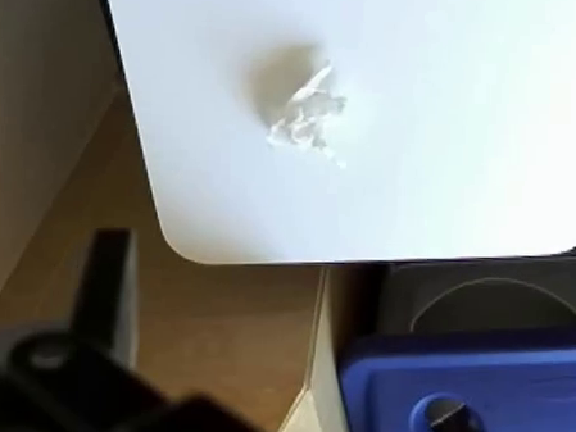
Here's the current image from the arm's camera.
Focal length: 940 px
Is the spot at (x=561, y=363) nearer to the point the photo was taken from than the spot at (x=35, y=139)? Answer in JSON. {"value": true}
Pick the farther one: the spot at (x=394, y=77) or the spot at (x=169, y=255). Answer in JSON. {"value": "spot at (x=169, y=255)"}
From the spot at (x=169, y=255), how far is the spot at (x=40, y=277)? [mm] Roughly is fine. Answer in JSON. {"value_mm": 135}
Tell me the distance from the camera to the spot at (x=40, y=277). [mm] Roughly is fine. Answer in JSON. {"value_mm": 931}
